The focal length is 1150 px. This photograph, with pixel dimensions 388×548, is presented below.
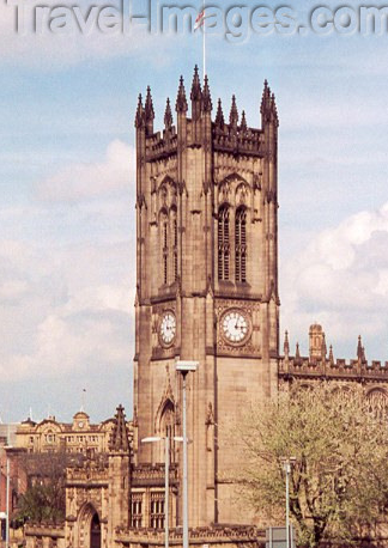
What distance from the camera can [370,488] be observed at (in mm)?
75693

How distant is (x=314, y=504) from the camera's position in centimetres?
7603

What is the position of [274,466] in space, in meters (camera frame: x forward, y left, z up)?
(77.45, -5.49, -13.08)

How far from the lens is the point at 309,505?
249 ft

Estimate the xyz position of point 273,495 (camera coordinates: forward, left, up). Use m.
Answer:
(76.39, -5.34, -14.92)

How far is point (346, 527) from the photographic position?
254ft

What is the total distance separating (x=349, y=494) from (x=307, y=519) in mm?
3887

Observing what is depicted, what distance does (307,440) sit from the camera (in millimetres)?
77809

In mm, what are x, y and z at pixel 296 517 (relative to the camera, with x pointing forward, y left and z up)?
(75918, -6829, -16283)

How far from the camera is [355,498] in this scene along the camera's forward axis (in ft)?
247

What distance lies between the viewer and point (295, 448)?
77323 millimetres

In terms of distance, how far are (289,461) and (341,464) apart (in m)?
7.60

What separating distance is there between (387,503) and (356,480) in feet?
8.44

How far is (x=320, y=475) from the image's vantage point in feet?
253

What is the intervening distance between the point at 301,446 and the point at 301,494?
10.8 feet

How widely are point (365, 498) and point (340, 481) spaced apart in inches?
78.9

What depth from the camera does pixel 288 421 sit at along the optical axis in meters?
79.3
